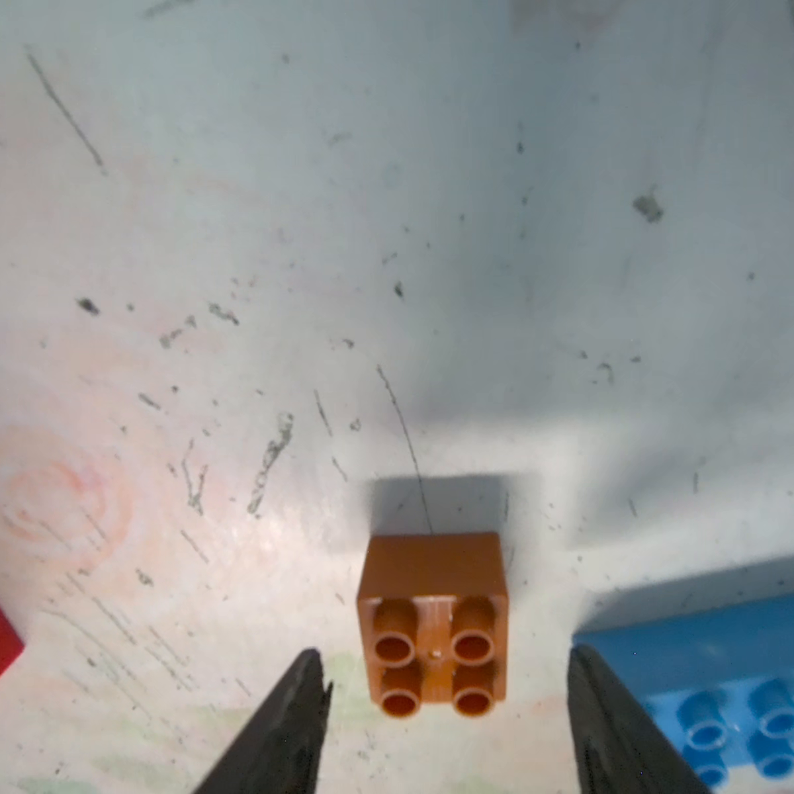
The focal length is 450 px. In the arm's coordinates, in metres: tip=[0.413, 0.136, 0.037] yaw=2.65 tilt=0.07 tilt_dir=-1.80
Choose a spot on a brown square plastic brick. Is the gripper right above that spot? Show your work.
Brown square plastic brick: at (431, 599)
Spot straight below the gripper: (439, 655)
Gap right in the picture ≈ -0.002 m
Gap up in the picture ≈ 0.015 m
Picture right, in the arm's axes = (cos(yaw), sin(yaw)) = (cos(2.65), sin(2.65)) = (-0.882, 0.472)
Picture up, in the arm's axes = (-sin(yaw), cos(yaw)) = (-0.472, -0.882)
Move = gap right × picture right + gap up × picture up = -0.002 × (-0.882, 0.472) + 0.015 × (-0.472, -0.882) = (-0.005, -0.014) m
Goal = tip + move = (0.413, 0.136) + (-0.005, -0.014) = (0.408, 0.122) m
Length of the move = √((-0.005)² + (-0.014)²) = 0.015 m
Lined up (within 0.02 m)? 0.015 < 0.02, so yes
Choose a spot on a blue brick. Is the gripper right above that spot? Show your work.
Blue brick: at (749, 679)
Spot straight below the gripper: (439, 655)
Gap right in the picture ≈ 0.072 m
Gap up in the picture ≈ -0.010 m
Picture right, in the arm's axes = (cos(yaw), sin(yaw)) = (cos(2.65), sin(2.65)) = (-0.882, 0.472)
Picture up, in the arm's axes = (-sin(yaw), cos(yaw)) = (-0.472, -0.882)
Move = gap right × picture right + gap up × picture up = 0.072 × (-0.882, 0.472) + (-0.010) × (-0.472, -0.882) = (-0.059, 0.043) m
Goal = tip + move = (0.413, 0.136) + (-0.059, 0.043) = (0.354, 0.179) m
Length of the move = √((-0.059)² + 0.043²) = 0.073 m
Lined up (within 0.02 m)? 0.073 ≥ 0.02, so no
